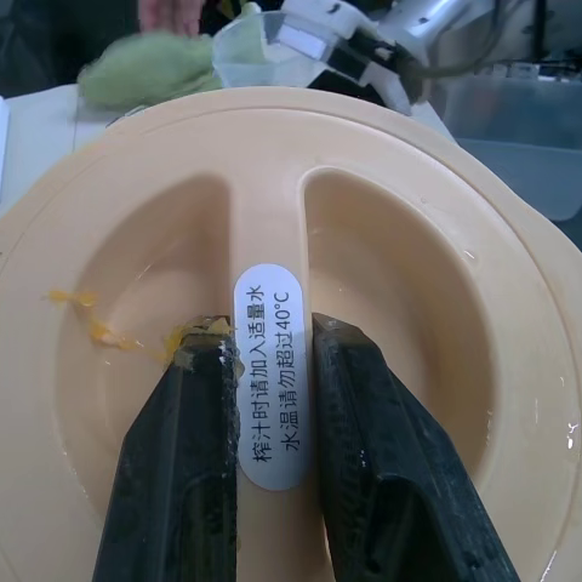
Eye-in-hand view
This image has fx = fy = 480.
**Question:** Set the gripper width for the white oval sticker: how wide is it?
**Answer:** About 0.012 metres.

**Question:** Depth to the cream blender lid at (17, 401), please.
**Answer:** Estimated at 0.095 metres.

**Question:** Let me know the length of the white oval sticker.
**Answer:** 0.042 metres end to end.

